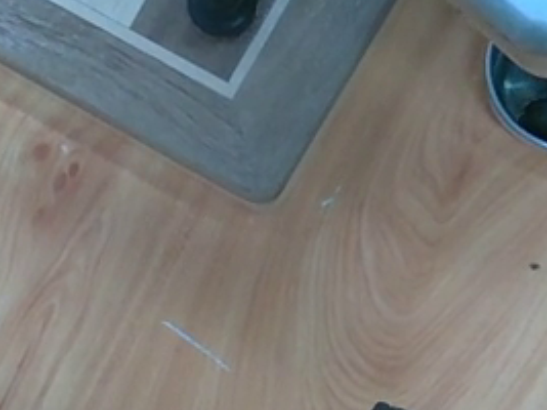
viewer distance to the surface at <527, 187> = 25 cm
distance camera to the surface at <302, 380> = 25 cm
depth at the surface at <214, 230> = 25 cm
